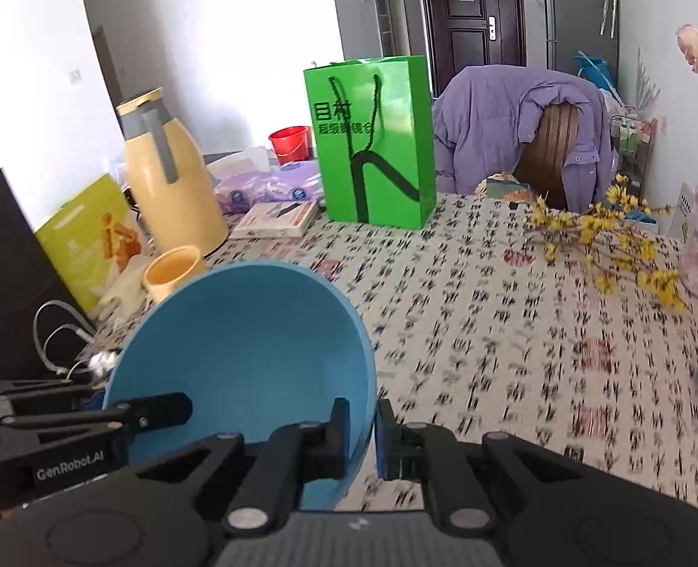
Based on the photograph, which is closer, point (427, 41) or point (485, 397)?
point (485, 397)

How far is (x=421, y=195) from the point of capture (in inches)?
22.00

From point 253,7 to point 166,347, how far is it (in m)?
3.110

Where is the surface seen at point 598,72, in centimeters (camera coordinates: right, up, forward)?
(144.9, 130.8, 161.8)

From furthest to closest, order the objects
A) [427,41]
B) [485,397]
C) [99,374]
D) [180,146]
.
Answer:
1. [427,41]
2. [180,146]
3. [99,374]
4. [485,397]

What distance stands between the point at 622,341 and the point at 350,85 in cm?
48.7

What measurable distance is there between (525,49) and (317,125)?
4.269 meters

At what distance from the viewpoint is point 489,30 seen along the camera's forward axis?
3.456 meters

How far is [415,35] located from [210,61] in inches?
89.75

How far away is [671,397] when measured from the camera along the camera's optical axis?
0.927 feet

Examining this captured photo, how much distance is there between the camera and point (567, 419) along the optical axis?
30.2 cm

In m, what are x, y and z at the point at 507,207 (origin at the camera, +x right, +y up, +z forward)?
(0.272, 0.136, 0.607)

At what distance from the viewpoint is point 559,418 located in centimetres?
30.6

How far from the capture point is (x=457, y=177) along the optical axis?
1123mm

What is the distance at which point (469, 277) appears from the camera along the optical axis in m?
0.481

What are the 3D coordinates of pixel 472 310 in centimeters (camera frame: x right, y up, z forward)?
(14.7, -3.0, 43.7)

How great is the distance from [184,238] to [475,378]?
50.4cm

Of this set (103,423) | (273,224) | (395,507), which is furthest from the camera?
(273,224)

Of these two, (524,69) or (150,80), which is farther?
(150,80)

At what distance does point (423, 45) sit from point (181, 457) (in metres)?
4.826

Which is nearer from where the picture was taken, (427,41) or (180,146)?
(180,146)

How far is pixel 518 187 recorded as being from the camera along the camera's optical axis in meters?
0.886

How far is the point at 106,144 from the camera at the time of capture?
7.306ft
